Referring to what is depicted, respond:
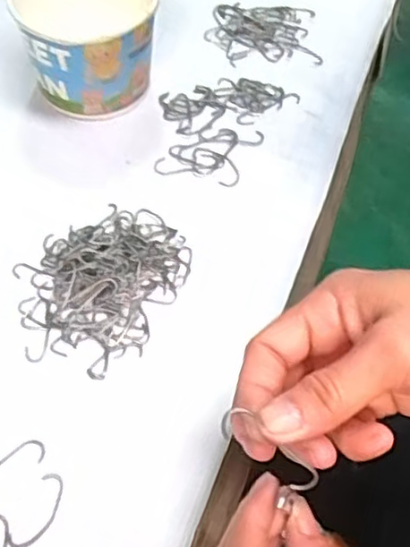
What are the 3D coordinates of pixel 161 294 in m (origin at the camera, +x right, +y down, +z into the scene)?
(-0.026, 0.013, 0.389)

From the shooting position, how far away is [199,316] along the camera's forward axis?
1.259 feet

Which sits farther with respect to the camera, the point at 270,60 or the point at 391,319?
the point at 270,60

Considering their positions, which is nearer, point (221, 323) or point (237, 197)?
point (221, 323)

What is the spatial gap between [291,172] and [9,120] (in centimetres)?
19.5

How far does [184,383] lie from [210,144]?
0.575 feet

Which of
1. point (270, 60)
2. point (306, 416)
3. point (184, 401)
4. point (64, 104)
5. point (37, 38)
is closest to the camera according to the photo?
point (306, 416)

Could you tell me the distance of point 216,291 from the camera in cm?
39.4

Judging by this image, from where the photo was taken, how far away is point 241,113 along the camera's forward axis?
0.468 metres

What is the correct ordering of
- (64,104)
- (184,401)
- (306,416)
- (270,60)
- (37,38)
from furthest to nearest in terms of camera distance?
(270,60) → (64,104) → (37,38) → (184,401) → (306,416)

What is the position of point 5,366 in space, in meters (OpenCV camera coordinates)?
(-0.109, 0.051, 0.360)

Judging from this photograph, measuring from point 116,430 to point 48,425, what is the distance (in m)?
0.036

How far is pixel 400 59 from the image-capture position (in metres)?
1.708

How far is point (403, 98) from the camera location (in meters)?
1.564

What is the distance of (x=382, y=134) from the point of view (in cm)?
155.1

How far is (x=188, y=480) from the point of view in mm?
329

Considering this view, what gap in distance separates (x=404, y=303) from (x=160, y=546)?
0.170 meters

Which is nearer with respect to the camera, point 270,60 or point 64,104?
point 64,104

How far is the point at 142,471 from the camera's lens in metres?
0.330

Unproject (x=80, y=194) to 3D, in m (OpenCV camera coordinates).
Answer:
(-0.080, -0.050, 0.422)

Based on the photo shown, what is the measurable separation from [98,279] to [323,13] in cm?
29.7

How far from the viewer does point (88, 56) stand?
410mm

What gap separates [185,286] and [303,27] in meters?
0.251
